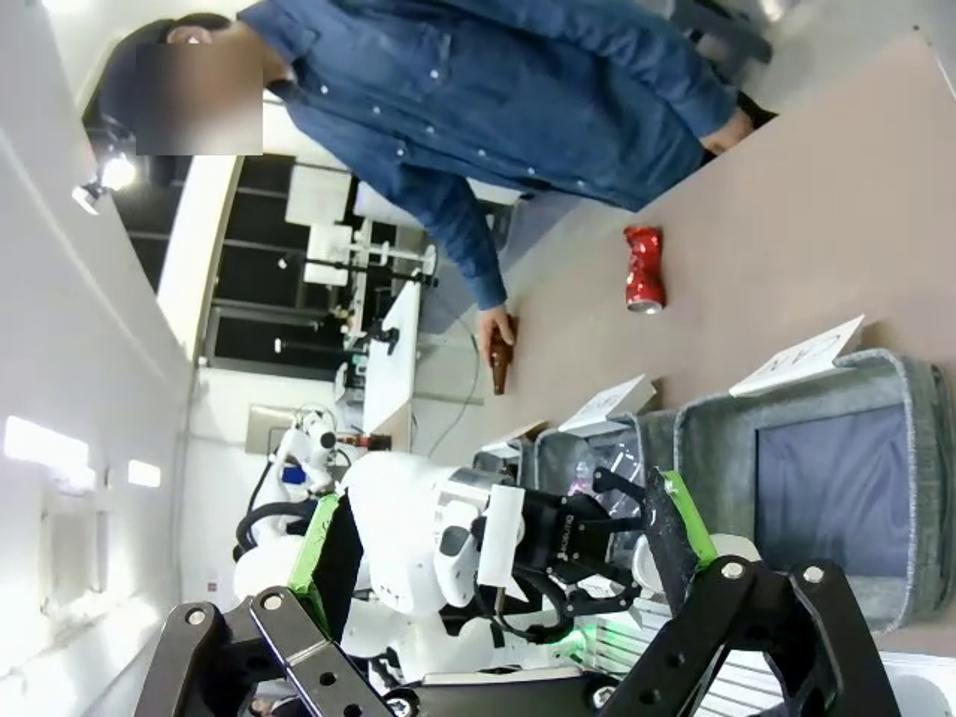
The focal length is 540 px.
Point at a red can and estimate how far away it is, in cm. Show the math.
Location: (643, 269)
Edge pixels: (643, 227), (645, 312)
Apparent span = sqrt((645 - 643)^2 + (312 - 227)^2) = 85 px
Actual span: about 12.7 cm
Depth = focal length * actual span / apparent span = 540 * 12.7 / 85 = 80.7 cm
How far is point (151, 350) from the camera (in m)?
3.975
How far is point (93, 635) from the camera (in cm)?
234.1
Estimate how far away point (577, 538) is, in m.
0.437
